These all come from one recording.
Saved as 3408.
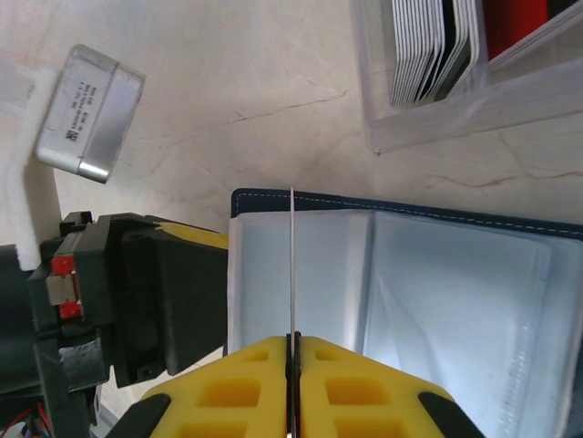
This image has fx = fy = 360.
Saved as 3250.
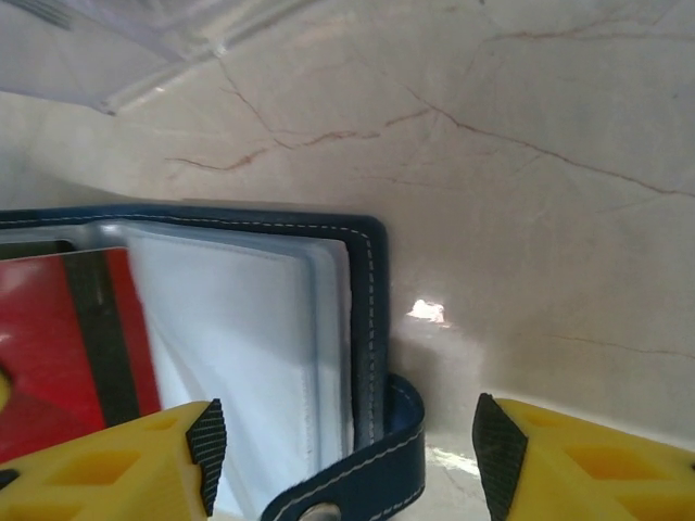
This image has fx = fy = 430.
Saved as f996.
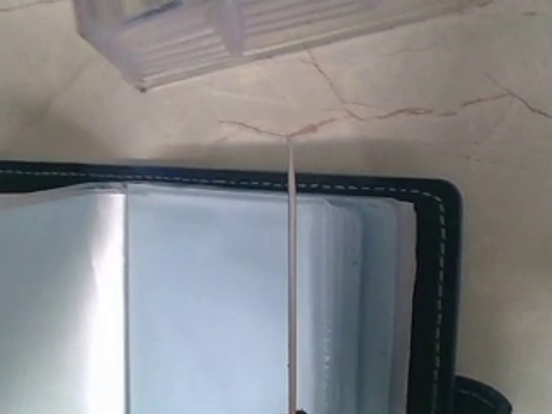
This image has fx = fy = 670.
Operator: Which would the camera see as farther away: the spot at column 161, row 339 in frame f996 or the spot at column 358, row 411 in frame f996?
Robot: The spot at column 161, row 339 in frame f996.
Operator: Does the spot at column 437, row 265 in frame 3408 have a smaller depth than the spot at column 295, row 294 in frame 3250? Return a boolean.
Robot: False
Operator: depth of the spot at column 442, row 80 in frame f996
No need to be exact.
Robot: 0.15 meters.
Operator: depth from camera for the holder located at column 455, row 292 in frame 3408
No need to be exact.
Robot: 0.14 meters.
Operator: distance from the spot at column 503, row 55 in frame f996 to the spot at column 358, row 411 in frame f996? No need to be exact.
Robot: 0.08 meters.
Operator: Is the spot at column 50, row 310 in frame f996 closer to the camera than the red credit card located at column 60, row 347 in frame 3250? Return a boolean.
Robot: False
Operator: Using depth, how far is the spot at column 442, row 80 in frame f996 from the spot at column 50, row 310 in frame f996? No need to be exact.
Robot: 0.11 meters.
